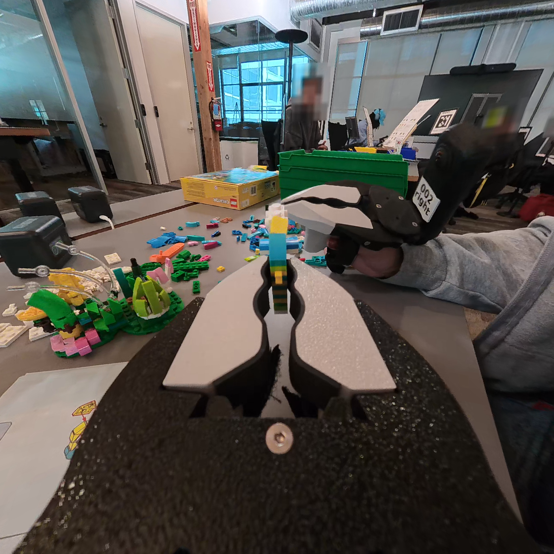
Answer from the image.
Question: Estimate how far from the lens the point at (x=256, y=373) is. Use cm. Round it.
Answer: About 7 centimetres

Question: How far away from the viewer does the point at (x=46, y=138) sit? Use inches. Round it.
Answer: About 115 inches

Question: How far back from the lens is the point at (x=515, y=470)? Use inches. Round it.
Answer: About 9 inches

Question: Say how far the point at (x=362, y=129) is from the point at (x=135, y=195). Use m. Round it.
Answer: About 3.58 metres

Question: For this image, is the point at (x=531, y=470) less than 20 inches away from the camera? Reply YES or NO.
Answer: YES

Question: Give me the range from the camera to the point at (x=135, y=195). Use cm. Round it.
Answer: About 353 centimetres

